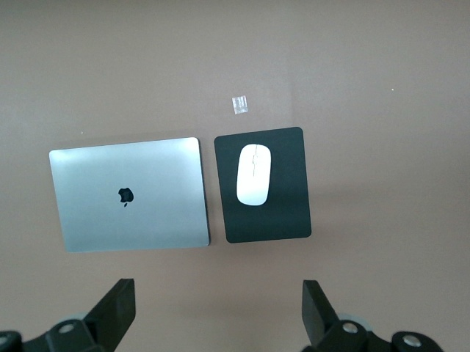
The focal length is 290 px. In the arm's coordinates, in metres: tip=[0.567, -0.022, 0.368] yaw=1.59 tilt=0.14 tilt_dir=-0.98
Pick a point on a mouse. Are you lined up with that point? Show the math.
Mouse: at (255, 174)
Where the gripper would land: (254, 181)
Gap right in the image ≈ 0.001 m
Gap up in the image ≈ 0.012 m
Image right, in the arm's axes = (cos(yaw), sin(yaw)) = (cos(1.59), sin(1.59)) = (-0.019, 1.000)
Image up, in the arm's axes = (-sin(yaw), cos(yaw)) = (-1.000, -0.019)
Move = gap right · image right + gap up · image up = 0.001 · (-0.019, 1.000) + 0.012 · (-1.000, -0.019) = (-0.012, 0.001) m
Target = tip + move = (0.567, -0.022) + (-0.012, 0.001) = (0.555, -0.021) m
Length of the move = √((-0.012)² + 0.001²) = 0.012 m
Lined up (within 0.02 m)? 0.012 < 0.02, so yes
